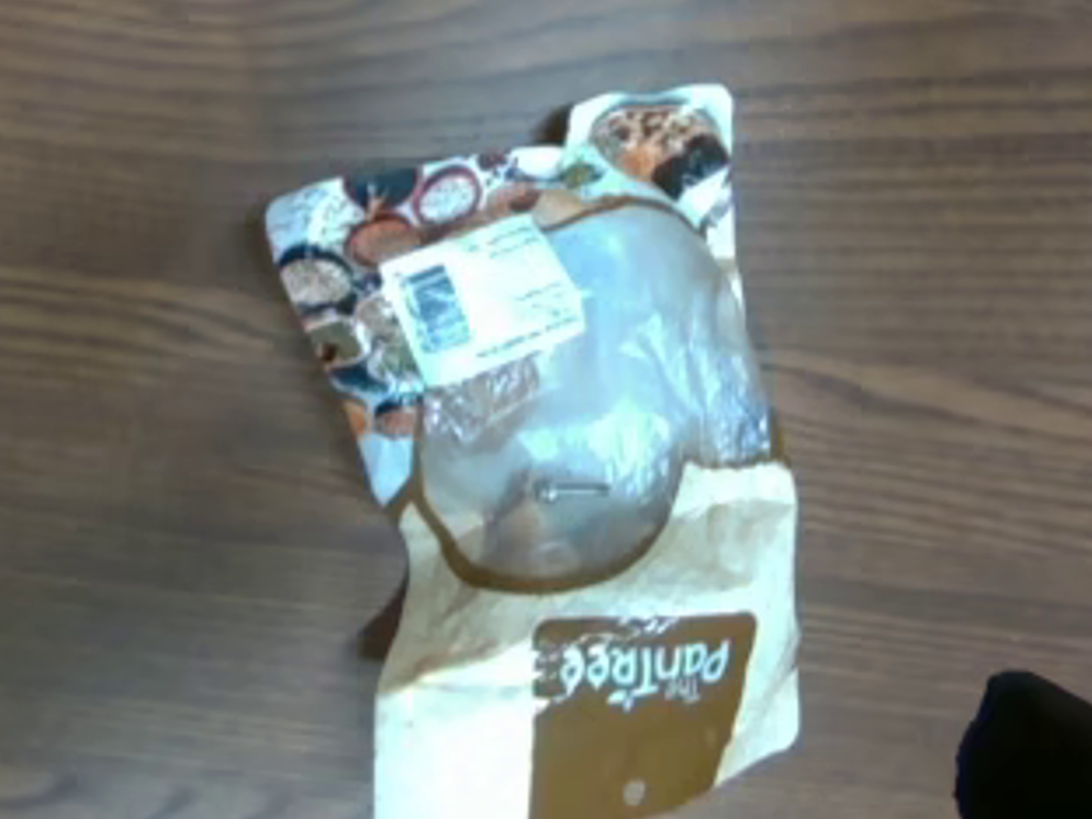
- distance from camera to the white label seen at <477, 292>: 12.5 in
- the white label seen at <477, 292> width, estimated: 1.8 in
